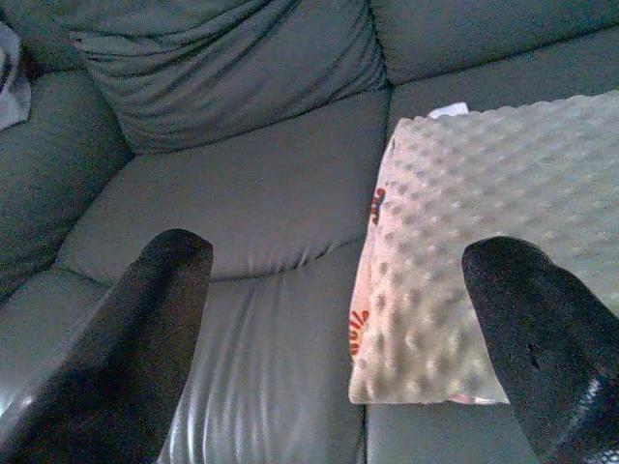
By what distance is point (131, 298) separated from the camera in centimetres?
6.9

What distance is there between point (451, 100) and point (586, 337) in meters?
0.490

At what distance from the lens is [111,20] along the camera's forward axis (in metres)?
0.602

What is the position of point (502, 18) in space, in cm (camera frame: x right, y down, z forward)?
(23.4, -26.5, 48.2)

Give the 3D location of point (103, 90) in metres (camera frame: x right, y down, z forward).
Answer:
(-0.388, -0.259, 0.710)

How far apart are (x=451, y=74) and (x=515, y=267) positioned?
1.707ft

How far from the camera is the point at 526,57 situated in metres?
0.485

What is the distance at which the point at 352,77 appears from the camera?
1.921ft

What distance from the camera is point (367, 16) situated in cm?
55.9

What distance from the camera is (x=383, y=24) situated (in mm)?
560

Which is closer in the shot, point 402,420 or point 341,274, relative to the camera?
point 402,420

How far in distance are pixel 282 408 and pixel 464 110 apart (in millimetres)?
385

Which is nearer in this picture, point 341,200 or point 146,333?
point 146,333

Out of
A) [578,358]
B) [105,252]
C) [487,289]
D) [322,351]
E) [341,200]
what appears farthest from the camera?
[105,252]

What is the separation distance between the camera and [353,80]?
1.928 ft

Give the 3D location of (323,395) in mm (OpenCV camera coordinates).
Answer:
(7, 137, 324)

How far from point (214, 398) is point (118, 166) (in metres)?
0.576

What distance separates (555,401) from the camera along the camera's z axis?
0.066 m

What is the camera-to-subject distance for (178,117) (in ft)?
2.187

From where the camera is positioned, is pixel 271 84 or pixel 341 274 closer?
pixel 341 274

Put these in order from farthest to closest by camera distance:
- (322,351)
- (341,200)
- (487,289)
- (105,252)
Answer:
(105,252), (341,200), (322,351), (487,289)

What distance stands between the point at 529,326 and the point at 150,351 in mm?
69

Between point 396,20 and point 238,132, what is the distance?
0.297m
